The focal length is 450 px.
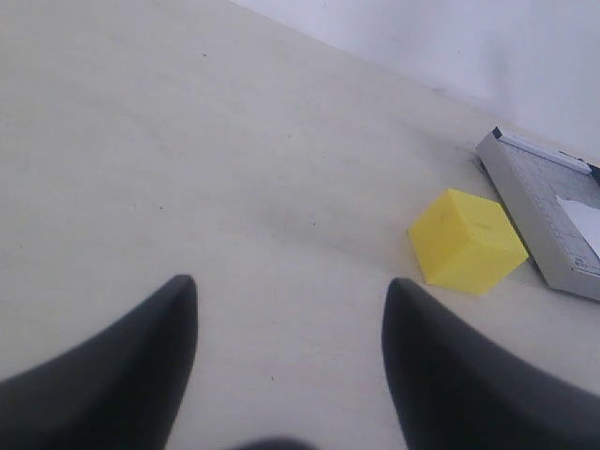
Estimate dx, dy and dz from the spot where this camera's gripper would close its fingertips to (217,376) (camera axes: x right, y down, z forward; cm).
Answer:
(-4.3, 7.0, 13.8)

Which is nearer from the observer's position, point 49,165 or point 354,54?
point 49,165

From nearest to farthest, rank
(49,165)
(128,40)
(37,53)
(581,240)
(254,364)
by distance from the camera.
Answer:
(254,364) → (49,165) → (37,53) → (128,40) → (581,240)

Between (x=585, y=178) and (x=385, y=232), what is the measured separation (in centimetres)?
37.1

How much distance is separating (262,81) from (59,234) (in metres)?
0.297

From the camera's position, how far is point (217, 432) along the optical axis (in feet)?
0.786

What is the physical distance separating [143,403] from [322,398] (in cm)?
21.9

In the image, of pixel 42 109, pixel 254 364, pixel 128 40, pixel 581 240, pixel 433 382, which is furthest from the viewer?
pixel 581 240

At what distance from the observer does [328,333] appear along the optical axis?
0.311 m

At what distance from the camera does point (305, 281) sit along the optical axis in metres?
0.333

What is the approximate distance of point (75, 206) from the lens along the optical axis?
295 millimetres

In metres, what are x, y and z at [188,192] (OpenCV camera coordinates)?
(-0.080, -0.009, 0.344)

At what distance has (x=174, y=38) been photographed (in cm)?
48.5

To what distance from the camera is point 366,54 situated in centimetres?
66.5

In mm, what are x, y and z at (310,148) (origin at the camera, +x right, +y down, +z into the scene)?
(18, -57, 455)

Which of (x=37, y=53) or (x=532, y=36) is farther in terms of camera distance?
(x=532, y=36)

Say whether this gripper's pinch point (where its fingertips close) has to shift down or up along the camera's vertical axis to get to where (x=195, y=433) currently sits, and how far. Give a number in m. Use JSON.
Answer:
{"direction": "down", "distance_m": 0.090}

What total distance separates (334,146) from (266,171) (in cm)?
10.4

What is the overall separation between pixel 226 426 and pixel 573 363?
0.321 metres

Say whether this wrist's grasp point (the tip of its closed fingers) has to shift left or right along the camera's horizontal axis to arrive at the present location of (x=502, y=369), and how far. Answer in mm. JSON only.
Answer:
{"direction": "right", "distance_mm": 35}

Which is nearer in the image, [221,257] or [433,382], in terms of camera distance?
[433,382]

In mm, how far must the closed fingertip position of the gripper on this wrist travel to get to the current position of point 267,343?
176

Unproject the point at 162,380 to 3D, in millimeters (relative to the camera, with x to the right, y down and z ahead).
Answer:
(-26, 35, 92)

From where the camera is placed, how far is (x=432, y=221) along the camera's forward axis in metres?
0.396

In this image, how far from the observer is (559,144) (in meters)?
0.782

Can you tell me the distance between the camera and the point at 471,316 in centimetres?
38.4

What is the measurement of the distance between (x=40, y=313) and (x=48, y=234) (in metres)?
0.052
